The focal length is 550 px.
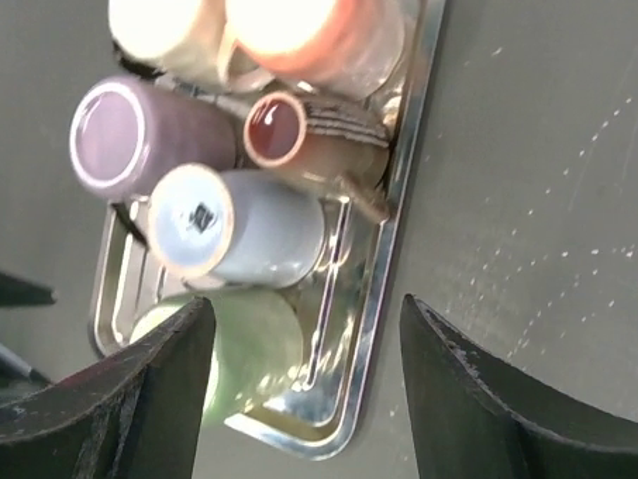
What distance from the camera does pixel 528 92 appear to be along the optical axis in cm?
32.9

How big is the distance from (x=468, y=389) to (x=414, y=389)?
0.139 feet

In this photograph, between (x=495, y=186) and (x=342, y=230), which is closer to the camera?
(x=495, y=186)

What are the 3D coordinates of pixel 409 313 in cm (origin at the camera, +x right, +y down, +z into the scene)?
(2.2, 1.8, 13.7)

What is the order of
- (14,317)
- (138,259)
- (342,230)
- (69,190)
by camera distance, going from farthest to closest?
(14,317), (69,190), (138,259), (342,230)

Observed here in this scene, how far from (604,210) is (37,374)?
505 mm

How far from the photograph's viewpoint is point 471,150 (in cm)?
34.4

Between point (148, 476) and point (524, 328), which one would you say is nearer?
point (148, 476)

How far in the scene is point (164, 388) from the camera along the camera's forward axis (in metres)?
0.10

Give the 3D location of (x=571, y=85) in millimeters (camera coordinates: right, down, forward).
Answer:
(147, -90, 318)

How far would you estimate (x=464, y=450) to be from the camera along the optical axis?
0.09m

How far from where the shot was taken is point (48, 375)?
52.0 cm

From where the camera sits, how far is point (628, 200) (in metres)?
0.30

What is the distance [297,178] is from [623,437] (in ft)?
0.88

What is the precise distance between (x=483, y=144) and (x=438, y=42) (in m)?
0.07

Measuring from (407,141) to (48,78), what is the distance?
37.5 centimetres

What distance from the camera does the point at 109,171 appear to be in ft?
1.20

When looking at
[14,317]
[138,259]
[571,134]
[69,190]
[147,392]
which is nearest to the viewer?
[147,392]

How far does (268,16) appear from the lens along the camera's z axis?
1.006 feet

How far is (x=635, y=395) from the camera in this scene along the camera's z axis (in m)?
0.30

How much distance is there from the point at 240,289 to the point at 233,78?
0.15 m

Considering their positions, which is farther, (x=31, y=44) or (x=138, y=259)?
(x=31, y=44)

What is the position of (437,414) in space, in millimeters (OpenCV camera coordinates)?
(23, 34, 106)
